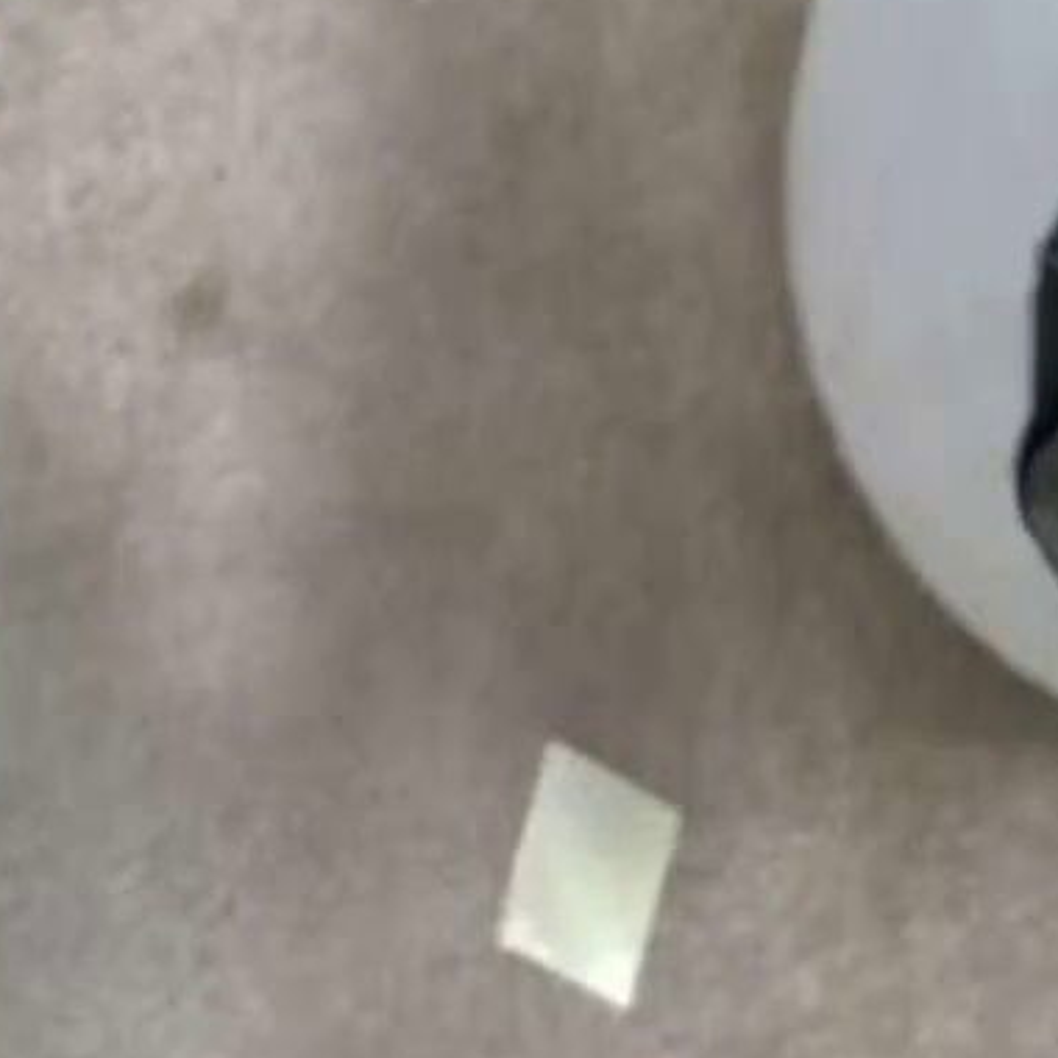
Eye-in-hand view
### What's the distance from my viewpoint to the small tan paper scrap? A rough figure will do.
Around 13 in.

